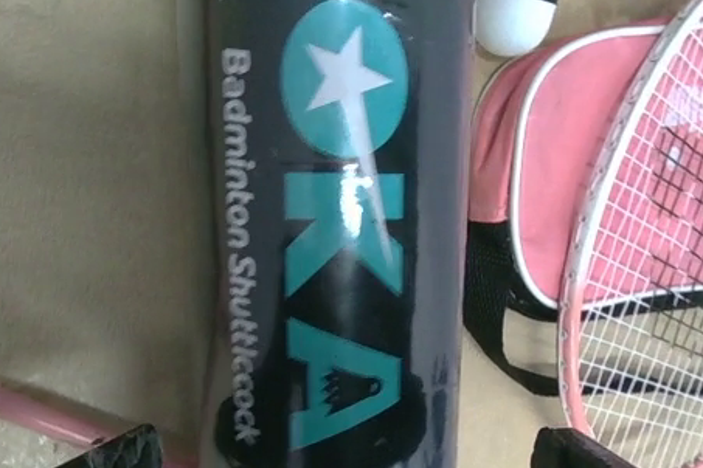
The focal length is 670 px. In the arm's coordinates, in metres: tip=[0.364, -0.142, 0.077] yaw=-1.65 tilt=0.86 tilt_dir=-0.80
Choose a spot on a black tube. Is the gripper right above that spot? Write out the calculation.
Black tube: pixel (339, 39)
Going straight down, the gripper lands at: (361, 441)
Offset right in the image ~ -0.014 m
Offset up in the image ~ 0.079 m
Image right, in the arm's axes = (cos(yaw), sin(yaw)) = (cos(-1.65), sin(-1.65)) = (-0.079, -0.997)
Image up, in the arm's axes = (-sin(yaw), cos(yaw)) = (0.997, -0.079)
Move = offset right * image right + offset up * image up = -0.014 * (-0.079, -0.997) + 0.079 * (0.997, -0.079) = (0.080, 0.008) m
Goal = tip + move = (0.364, -0.142) + (0.080, 0.008) = (0.444, -0.134) m
Length of the move = sqrt(0.080**2 + 0.008**2) = 0.080 m
Lined up (within 0.02 m)? 0.080 >= 0.02, so no
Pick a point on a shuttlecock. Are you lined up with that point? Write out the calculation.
Shuttlecock: pixel (511, 20)
Going straight down, the gripper lands at: (361, 441)
Offset right in the image ~ 0.086 m
Offset up in the image ~ 0.105 m
Image right, in the arm's axes = (cos(yaw), sin(yaw)) = (cos(-1.65), sin(-1.65)) = (-0.079, -0.997)
Image up, in the arm's axes = (-sin(yaw), cos(yaw)) = (0.997, -0.079)
Move = offset right * image right + offset up * image up = 0.086 * (-0.079, -0.997) + 0.105 * (0.997, -0.079) = (0.098, -0.094) m
Goal = tip + move = (0.364, -0.142) + (0.098, -0.094) = (0.462, -0.236) m
Length of the move = sqrt(0.098**2 + (-0.094)**2) = 0.136 m
Lined up (within 0.02 m)? 0.136 >= 0.02, so no
